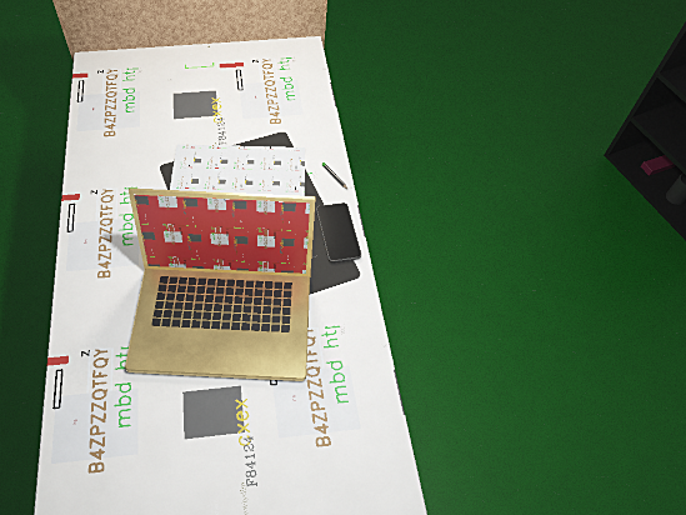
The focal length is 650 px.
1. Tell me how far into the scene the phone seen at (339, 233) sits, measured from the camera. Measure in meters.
1.37
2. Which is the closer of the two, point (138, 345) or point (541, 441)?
point (138, 345)
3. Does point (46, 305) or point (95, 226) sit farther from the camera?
point (46, 305)
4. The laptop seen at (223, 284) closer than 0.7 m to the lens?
nope
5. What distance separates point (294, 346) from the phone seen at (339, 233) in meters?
0.28
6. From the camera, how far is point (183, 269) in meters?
1.28
